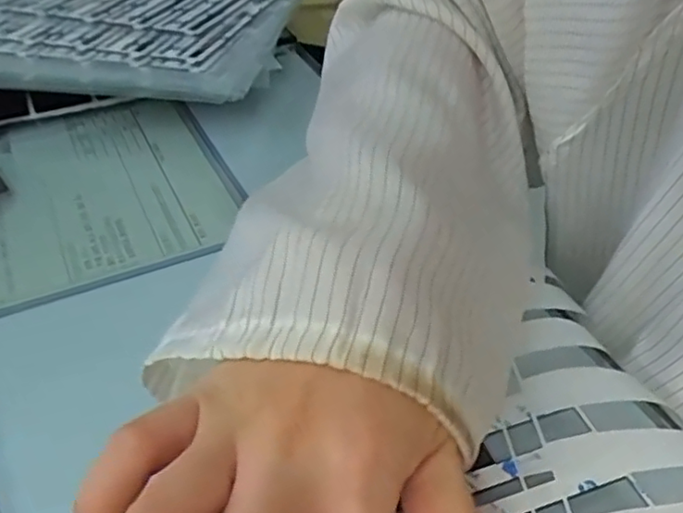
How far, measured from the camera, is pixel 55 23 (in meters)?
0.46

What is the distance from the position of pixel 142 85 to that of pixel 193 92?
4.1 cm

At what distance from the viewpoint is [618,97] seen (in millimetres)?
275

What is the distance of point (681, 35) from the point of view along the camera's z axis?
250 millimetres

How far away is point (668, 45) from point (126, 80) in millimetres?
308

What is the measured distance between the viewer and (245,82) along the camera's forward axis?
404 mm

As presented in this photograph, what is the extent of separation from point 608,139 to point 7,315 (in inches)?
11.25

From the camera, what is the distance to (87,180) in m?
0.38

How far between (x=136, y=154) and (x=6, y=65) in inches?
3.90

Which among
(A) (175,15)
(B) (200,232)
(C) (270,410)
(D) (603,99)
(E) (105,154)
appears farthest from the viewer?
(A) (175,15)

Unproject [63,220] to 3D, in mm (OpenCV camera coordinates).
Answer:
(-149, -18, 346)

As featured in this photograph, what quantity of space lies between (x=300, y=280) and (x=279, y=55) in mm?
334

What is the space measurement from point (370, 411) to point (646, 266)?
0.16 meters

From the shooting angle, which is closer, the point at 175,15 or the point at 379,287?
the point at 379,287

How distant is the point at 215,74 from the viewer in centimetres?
39.7

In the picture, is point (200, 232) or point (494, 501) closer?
point (494, 501)

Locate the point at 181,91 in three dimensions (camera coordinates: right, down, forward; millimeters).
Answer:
(-95, -97, 395)

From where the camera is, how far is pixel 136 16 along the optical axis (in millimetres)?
460

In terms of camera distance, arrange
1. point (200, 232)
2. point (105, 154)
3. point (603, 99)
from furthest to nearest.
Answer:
1. point (105, 154)
2. point (200, 232)
3. point (603, 99)

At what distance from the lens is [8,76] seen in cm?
41.8

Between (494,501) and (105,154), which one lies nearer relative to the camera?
(494,501)

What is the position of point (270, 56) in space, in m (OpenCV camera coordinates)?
(-0.048, -0.135, 0.454)

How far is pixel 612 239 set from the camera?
333mm
